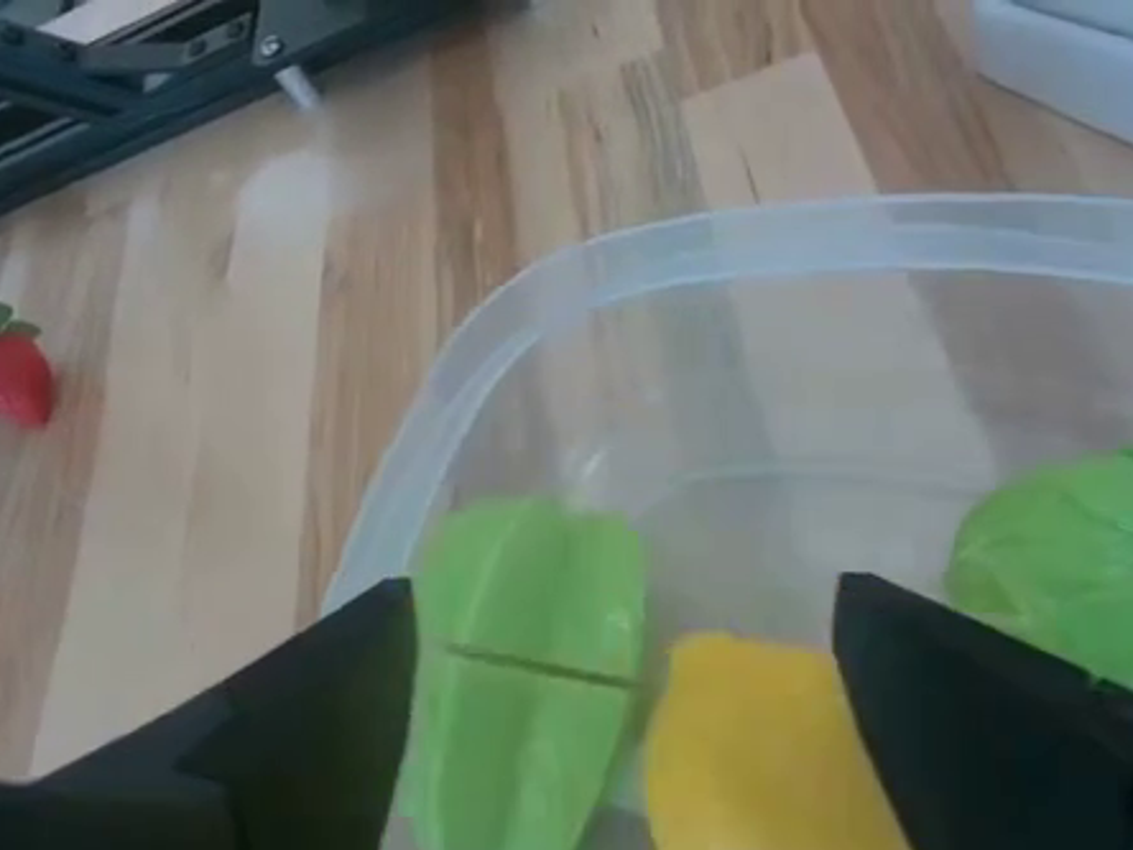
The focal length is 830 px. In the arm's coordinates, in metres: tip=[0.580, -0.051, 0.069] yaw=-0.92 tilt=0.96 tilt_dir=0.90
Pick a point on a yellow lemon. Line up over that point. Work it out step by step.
Yellow lemon: pixel (782, 843)
Spot straight below the gripper: (681, 674)
Offset right in the picture ≈ 0.013 m
Offset up in the picture ≈ -0.026 m
Picture right, in the arm's axes = (cos(yaw), sin(yaw)) = (cos(-0.92), sin(-0.92)) = (0.606, -0.796)
Picture up, in the arm's axes = (-sin(yaw), cos(yaw)) = (0.796, 0.606)
Move = offset right · picture right + offset up · picture up = 0.013 · (0.606, -0.796) + (-0.026) · (0.796, 0.606) = (-0.013, -0.026) m
New position = tip + move = (0.580, -0.051) + (-0.013, -0.026) = (0.567, -0.077) m
Length of the move = √((-0.013)² + (-0.026)²) = 0.029 m
Lined up to begin with (within 0.02 m)? 0.029 ≥ 0.02, so no
